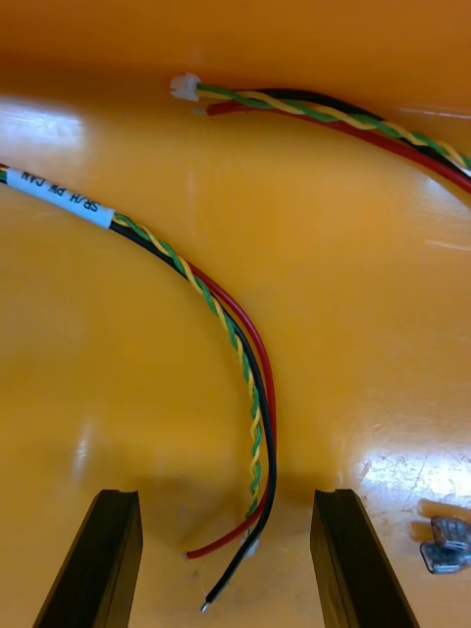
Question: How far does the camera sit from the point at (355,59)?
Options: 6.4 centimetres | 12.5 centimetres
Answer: 6.4 centimetres

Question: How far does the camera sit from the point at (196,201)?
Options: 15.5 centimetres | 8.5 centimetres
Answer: 8.5 centimetres

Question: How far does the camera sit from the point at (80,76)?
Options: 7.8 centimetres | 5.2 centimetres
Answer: 7.8 centimetres

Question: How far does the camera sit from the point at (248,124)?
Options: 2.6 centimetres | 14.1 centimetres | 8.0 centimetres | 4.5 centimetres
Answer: 8.0 centimetres

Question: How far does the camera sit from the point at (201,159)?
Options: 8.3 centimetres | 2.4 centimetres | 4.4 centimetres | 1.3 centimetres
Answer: 8.3 centimetres

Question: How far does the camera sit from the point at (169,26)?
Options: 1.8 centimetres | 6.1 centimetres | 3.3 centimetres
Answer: 6.1 centimetres

